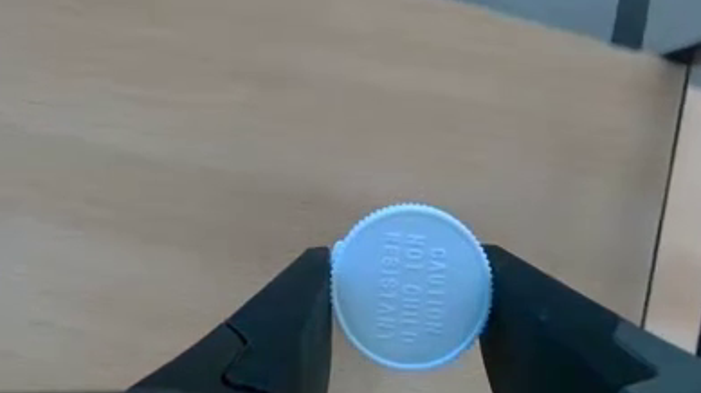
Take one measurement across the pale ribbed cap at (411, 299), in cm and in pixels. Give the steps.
True size: about 2.6 cm
Opposite edges: (411, 204), (411, 370)
Size in pixels = 370 - 204 = 166 px
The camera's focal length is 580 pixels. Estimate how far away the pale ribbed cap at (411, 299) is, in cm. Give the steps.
Distance from the camera = focal length * true size / size in pixels = 580 * 2.6 / 166 = 9.1 cm
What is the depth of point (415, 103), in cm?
16.2
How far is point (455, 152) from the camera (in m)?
0.163
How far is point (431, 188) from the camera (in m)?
0.161
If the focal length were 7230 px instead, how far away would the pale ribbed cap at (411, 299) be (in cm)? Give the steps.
Distance from the camera = focal length * true size / size in pixels = 7230 * 2.6 / 166 = 113.2 cm
